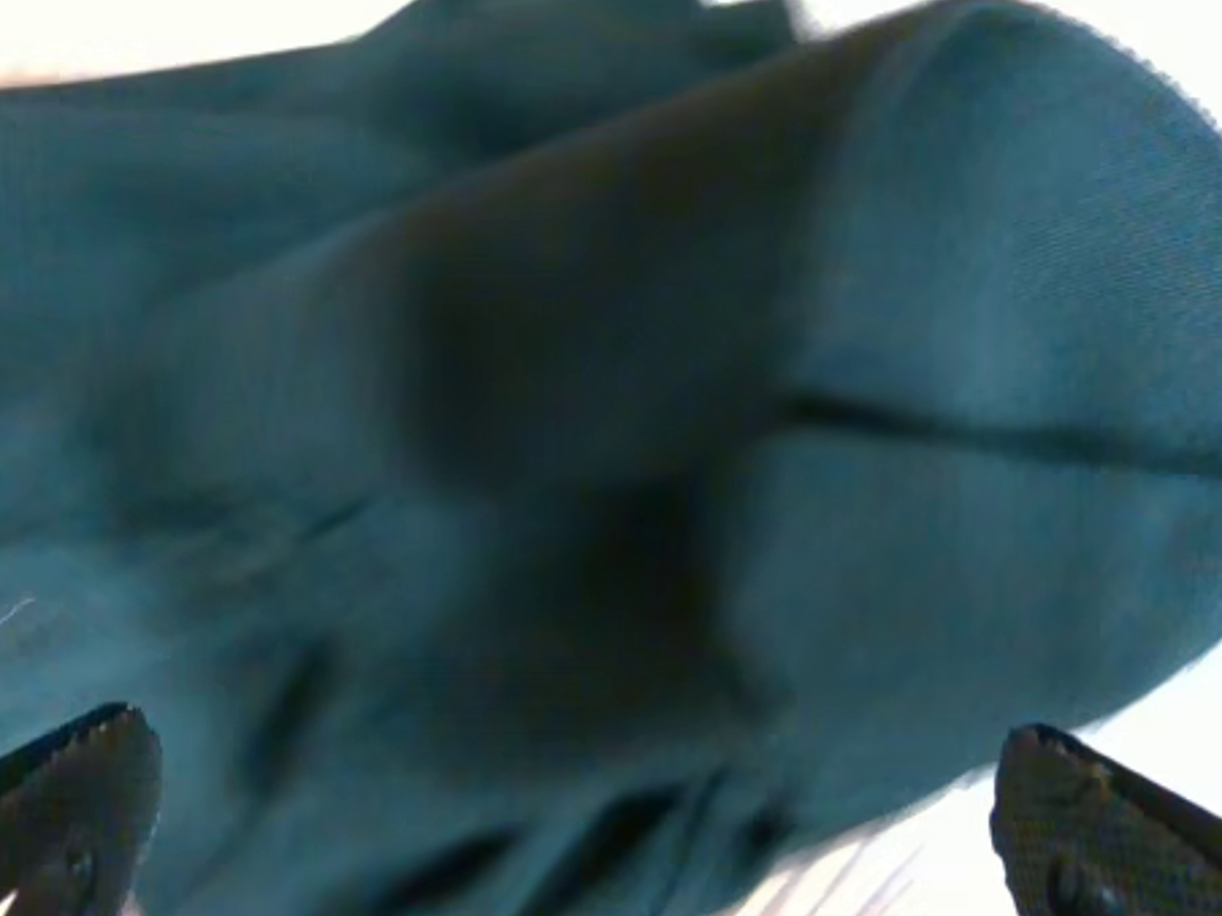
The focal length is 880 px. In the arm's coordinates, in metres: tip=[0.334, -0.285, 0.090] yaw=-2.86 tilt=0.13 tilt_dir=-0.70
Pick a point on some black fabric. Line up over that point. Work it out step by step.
Black fabric: at (600, 405)
Going straight down, the gripper lands at: (613, 447)
Offset right in the image ≈ -0.003 m
Offset up in the image ≈ 0.009 m
Image right, in the arm's axes = (cos(yaw), sin(yaw)) = (cos(-2.86), sin(-2.86)) = (-0.961, -0.278)
Image up, in the arm's axes = (-sin(yaw), cos(yaw)) = (0.278, -0.961)
Move = offset right × image right + offset up × image up = -0.003 × (-0.961, -0.278) + 0.009 × (0.278, -0.961) = (0.005, -0.008) m
Goal = tip + move = (0.334, -0.285) + (0.005, -0.008) = (0.339, -0.293) m
Distance to move = √(0.005² + (-0.008)²) = 0.009 m
Lined up already (within 0.02 m)? 0.009 < 0.02, so yes
